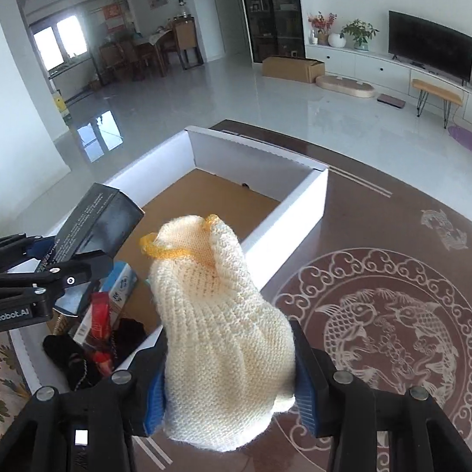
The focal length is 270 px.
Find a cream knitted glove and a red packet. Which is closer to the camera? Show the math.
Cream knitted glove: at (221, 329), depth ~ 10.0 cm
Red packet: at (101, 307), depth ~ 32.7 cm
Depths: 10.0 < 32.7
Closer: cream knitted glove
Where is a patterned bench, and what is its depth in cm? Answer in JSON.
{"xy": [398, 316], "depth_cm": 30.5}
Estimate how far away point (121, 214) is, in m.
0.22
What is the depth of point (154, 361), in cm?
8.8
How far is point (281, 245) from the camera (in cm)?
34.7
